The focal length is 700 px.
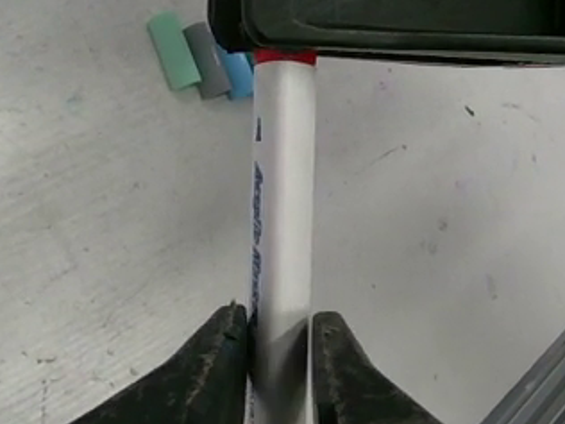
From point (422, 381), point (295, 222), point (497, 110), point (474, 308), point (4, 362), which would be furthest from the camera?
point (497, 110)

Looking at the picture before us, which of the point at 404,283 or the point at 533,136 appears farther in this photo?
the point at 533,136

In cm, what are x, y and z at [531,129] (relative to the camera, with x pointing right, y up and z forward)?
(15.7, 5.2, 43.9)

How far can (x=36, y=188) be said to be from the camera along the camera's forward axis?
0.25m

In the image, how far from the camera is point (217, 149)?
30.1 centimetres

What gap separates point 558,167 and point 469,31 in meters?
0.34

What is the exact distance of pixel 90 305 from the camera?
0.853 ft

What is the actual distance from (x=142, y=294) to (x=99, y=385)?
0.04m

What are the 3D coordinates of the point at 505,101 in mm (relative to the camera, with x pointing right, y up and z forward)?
(135, 67, 426)

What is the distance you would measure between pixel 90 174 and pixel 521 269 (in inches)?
10.48

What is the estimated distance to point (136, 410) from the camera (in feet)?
0.29

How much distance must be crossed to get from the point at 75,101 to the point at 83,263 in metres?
0.06

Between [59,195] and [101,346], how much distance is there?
0.188 feet

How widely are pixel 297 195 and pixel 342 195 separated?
20.5 cm

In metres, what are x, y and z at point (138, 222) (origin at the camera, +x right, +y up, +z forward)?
(-0.056, -0.004, 0.276)

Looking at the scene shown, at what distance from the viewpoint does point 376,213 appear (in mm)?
351

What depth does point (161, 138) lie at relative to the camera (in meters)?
0.29

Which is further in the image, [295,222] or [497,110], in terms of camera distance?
[497,110]

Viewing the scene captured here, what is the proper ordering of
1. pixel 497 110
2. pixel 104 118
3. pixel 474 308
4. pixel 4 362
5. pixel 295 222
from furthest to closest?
1. pixel 497 110
2. pixel 474 308
3. pixel 104 118
4. pixel 4 362
5. pixel 295 222

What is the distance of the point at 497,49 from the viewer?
14.2cm

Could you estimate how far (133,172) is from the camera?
0.28m

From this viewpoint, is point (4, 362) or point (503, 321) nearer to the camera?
point (4, 362)

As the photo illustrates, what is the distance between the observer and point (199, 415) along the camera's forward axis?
3.43 inches
